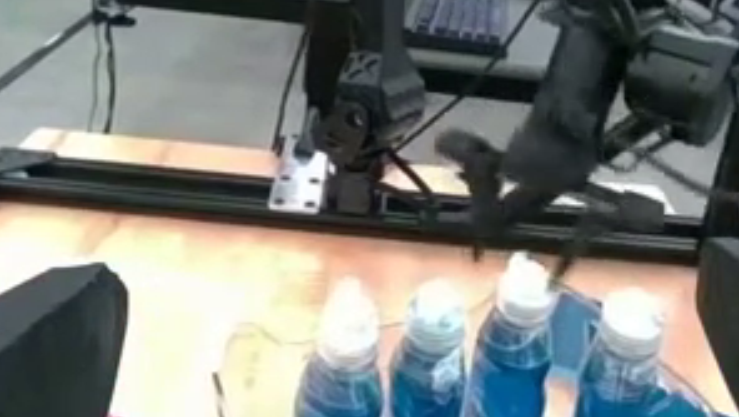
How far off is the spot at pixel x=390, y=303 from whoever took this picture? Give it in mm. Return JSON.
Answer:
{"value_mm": 707}
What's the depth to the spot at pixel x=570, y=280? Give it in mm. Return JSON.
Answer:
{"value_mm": 768}
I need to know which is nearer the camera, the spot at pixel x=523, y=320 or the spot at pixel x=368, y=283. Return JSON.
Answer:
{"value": "spot at pixel x=523, y=320"}
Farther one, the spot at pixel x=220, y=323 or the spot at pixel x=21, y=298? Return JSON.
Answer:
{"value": "spot at pixel x=220, y=323"}
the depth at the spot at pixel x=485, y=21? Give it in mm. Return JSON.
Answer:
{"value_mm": 1229}
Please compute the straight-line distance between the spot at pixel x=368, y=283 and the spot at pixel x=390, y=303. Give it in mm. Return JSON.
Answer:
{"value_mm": 34}
